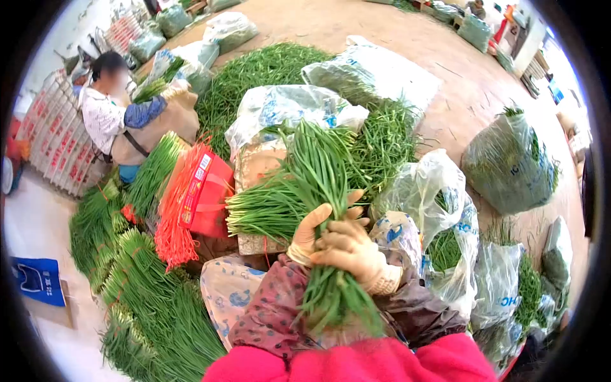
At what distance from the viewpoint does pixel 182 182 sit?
59.3 centimetres

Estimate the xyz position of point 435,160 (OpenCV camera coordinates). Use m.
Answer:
(0.496, -0.121, 0.580)

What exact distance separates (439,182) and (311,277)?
22.08 inches

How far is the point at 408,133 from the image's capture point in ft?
2.594

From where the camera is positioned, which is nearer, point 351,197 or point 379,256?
point 379,256

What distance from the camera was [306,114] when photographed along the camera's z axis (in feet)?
2.584

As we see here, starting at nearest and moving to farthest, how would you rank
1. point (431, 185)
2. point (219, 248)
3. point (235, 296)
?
point (235, 296) → point (431, 185) → point (219, 248)

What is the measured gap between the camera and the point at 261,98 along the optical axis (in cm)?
83.8

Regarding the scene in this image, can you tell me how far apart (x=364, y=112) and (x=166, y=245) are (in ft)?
2.915

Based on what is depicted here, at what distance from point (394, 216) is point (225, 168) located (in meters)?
0.640

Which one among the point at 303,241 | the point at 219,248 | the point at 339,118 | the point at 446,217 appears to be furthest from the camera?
the point at 219,248

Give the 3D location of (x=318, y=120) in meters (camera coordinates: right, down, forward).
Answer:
(0.075, -0.299, 0.761)

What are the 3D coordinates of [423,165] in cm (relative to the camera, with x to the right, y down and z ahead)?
(44.9, -9.9, 60.6)

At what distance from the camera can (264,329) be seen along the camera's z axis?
0.825 ft

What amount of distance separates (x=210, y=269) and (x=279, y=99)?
2.583 feet

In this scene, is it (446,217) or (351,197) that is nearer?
(351,197)

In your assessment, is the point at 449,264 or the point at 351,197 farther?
the point at 449,264

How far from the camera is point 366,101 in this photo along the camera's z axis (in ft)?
2.663

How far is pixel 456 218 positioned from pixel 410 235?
0.826 feet

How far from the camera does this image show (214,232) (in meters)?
0.698

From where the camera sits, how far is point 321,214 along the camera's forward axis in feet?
1.013

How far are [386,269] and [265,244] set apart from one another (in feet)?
1.463

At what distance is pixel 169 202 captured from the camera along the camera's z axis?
562 millimetres
